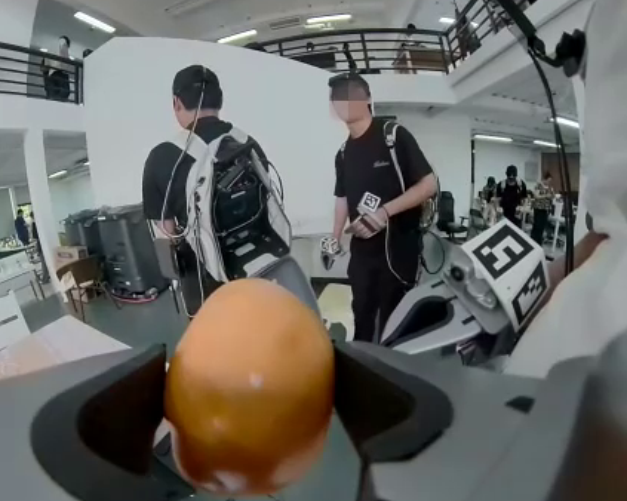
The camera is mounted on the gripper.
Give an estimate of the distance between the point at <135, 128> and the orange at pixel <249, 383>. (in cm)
330.6cm
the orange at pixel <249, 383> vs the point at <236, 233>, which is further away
the point at <236, 233>
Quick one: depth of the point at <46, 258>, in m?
1.645m
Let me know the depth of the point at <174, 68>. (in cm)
177.6cm
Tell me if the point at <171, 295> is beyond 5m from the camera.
no
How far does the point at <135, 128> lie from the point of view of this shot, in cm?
198.6cm
